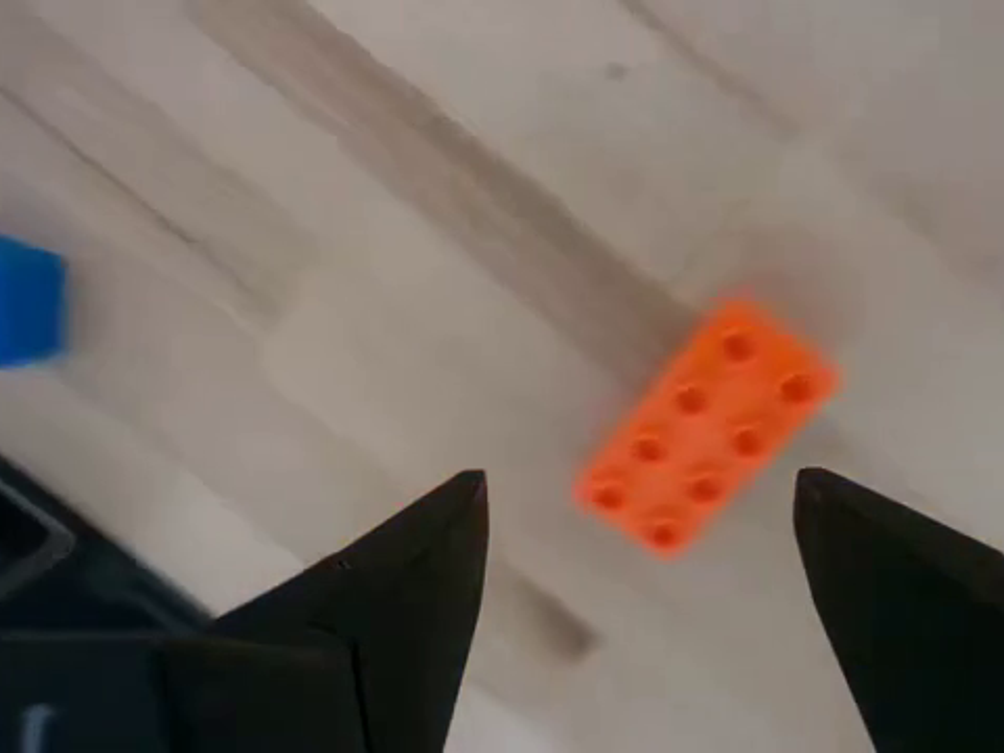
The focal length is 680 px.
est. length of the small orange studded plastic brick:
6 cm
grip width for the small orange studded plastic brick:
3 cm
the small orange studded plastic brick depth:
16 cm
